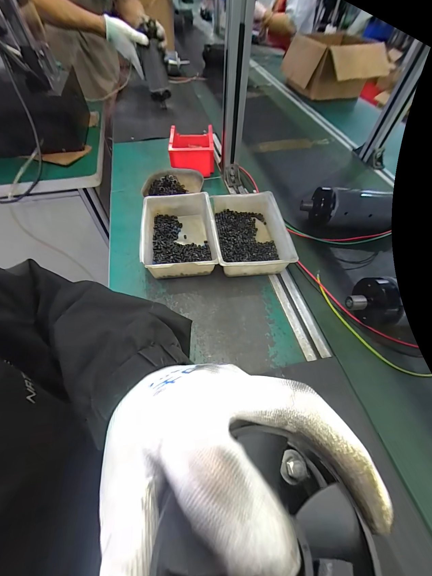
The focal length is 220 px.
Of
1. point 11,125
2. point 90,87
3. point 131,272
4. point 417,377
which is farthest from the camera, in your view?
point 90,87

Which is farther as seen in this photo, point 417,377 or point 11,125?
point 11,125

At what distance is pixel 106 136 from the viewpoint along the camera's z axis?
100.4 centimetres

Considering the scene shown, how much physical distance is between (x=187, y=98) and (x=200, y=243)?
88.9cm

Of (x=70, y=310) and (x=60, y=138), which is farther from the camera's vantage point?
(x=60, y=138)

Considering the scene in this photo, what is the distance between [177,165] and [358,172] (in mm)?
514

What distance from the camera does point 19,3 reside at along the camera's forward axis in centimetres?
50.3

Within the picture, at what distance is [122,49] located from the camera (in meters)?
0.739

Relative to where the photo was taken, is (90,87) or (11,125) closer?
(11,125)

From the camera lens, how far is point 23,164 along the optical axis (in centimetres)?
61.4

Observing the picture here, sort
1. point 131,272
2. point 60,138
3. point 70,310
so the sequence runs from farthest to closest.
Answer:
point 60,138 → point 131,272 → point 70,310

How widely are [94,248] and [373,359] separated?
0.791 meters

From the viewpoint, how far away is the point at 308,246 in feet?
1.564

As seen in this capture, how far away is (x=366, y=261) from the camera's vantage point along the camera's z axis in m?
0.456

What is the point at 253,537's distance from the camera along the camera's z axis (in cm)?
5.8

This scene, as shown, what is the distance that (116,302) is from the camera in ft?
0.809

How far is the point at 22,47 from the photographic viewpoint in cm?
50.9

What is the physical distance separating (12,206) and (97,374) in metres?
0.684

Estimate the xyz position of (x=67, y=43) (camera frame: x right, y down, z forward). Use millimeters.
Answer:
(-498, -820, 752)

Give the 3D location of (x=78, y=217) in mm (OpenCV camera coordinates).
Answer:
(-421, -218, 682)

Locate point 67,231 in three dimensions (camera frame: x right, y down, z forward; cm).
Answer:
(-45.3, -17.4, 68.1)

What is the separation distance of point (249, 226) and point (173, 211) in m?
0.181

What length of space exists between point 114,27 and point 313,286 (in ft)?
3.199
